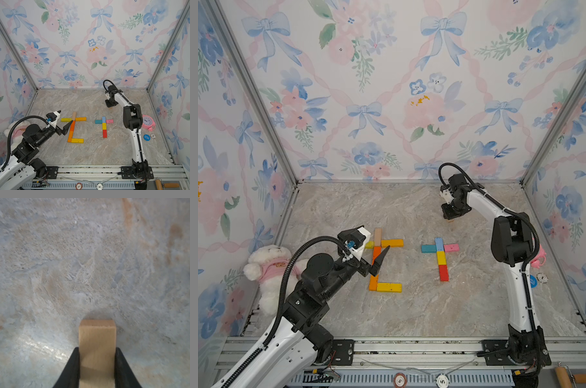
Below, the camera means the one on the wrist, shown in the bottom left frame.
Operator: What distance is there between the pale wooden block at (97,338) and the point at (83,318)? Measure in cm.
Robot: 2.2
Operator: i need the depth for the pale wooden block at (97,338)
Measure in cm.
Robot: 8.4
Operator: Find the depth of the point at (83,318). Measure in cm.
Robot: 9.8
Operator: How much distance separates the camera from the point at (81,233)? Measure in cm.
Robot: 8.9
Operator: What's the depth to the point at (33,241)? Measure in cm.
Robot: 9.2
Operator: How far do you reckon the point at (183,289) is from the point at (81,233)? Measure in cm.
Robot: 9.8
